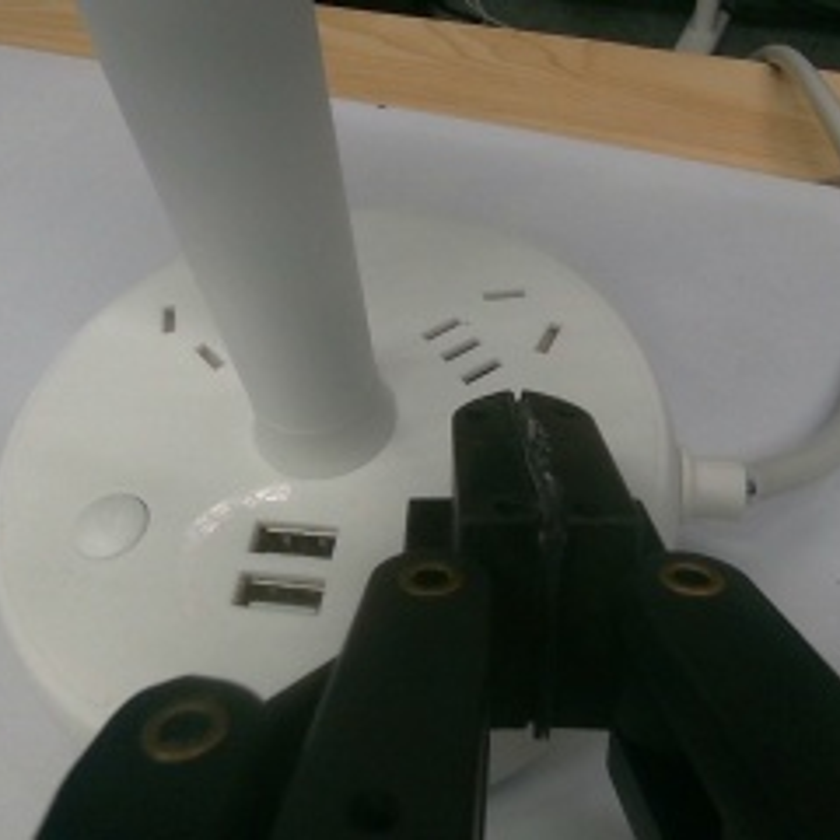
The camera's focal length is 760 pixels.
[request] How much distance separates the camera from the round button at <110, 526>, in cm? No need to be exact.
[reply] Looks like 12 cm.
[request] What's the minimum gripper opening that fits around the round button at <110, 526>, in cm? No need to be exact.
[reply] Looks like 1 cm.
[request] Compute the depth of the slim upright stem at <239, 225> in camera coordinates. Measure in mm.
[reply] Somewhere near 87 mm.
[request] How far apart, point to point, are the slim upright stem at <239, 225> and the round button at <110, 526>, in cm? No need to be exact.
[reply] Best guess: 6 cm.
